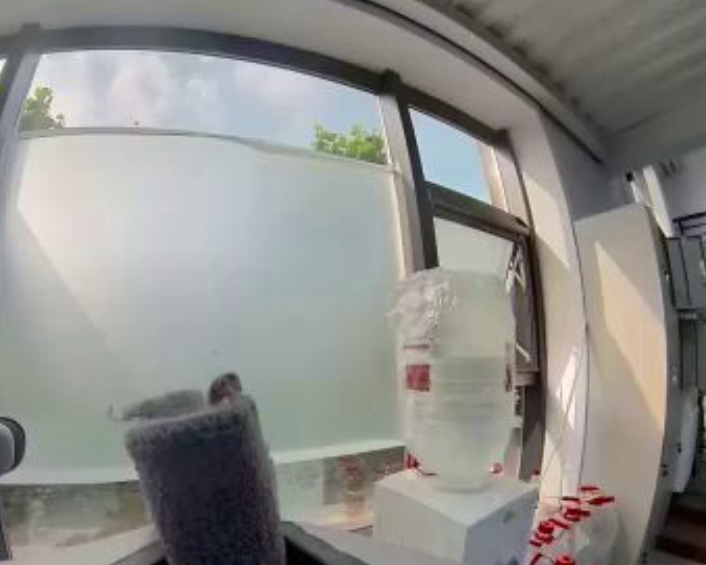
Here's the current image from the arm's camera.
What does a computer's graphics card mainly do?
Renders images for the display.
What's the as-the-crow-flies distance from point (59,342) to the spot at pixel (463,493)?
120.8 centimetres
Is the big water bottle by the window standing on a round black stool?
No, on a white box-shaped base.
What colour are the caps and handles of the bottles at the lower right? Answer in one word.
Red
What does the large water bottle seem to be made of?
It seems to be made of clear plastic.
